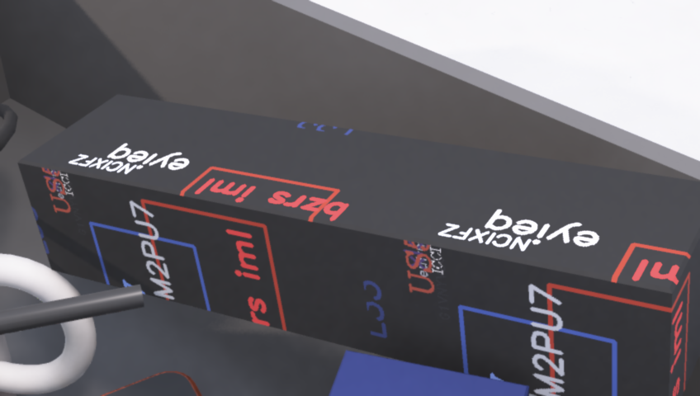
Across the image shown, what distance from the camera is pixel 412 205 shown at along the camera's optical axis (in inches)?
10.73

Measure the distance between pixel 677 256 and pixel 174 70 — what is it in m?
0.250

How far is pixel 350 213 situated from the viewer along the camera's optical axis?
27.3cm

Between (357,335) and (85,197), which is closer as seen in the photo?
(357,335)

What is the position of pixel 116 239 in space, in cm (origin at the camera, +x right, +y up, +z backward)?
(-6.7, -1.2, -31.7)

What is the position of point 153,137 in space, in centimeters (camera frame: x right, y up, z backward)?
(-5.8, 1.8, -32.3)

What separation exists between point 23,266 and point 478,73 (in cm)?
15.4

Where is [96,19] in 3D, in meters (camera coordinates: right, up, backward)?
(-0.104, 0.073, -0.450)

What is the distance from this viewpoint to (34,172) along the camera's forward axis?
1.050 feet

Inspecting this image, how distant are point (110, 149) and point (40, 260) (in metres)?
0.145

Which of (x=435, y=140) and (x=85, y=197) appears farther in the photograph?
(x=435, y=140)

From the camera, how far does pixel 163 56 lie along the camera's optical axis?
43.6 centimetres

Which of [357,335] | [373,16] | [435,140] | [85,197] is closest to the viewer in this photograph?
[357,335]

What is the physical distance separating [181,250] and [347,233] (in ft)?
0.193

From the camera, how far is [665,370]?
9.53 inches

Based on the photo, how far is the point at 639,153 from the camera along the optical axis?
32.1 centimetres

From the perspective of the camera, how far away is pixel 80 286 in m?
0.437

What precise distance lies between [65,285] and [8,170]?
0.544ft

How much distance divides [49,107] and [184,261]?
0.233 m

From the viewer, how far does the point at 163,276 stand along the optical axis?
315 mm

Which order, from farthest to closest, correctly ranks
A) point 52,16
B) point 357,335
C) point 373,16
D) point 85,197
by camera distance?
point 373,16 > point 52,16 > point 85,197 > point 357,335

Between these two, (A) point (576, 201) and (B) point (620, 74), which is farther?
(B) point (620, 74)

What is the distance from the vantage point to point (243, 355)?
0.412 metres
